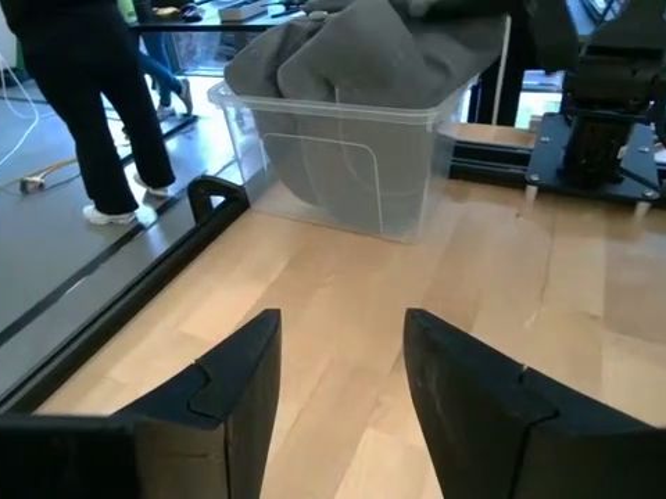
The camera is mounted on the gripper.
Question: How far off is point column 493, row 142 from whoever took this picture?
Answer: Roughly 636mm.

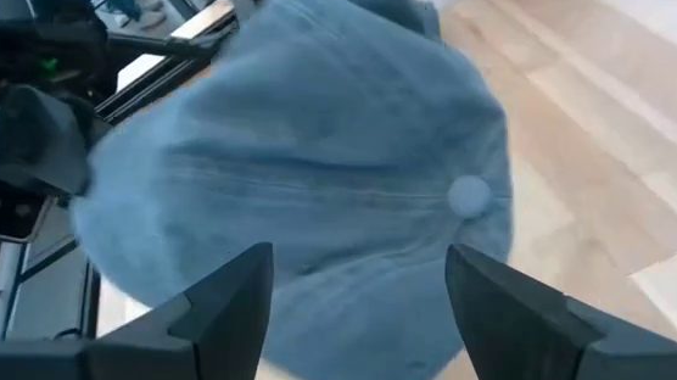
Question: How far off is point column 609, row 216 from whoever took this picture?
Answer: Roughly 269mm.

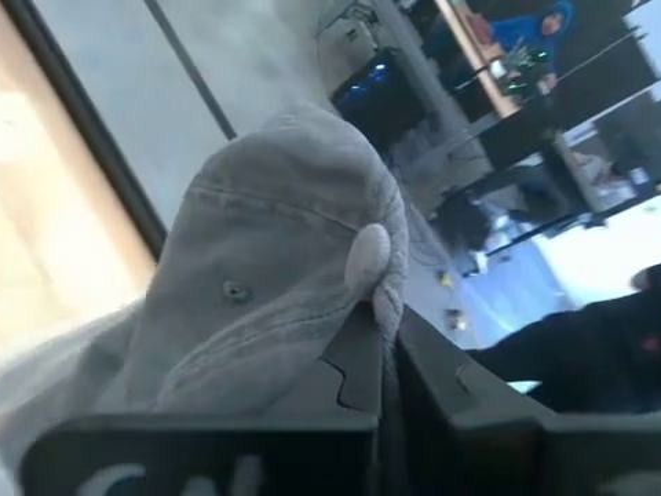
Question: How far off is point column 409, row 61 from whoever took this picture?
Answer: Roughly 2829mm.

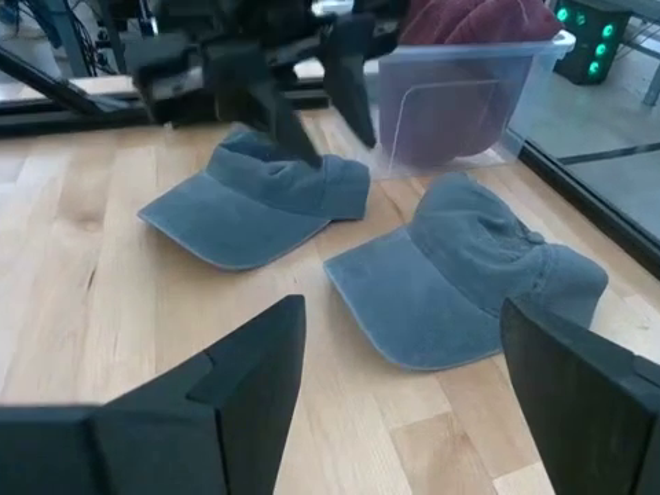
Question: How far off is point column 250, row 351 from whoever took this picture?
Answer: Roughly 77mm.

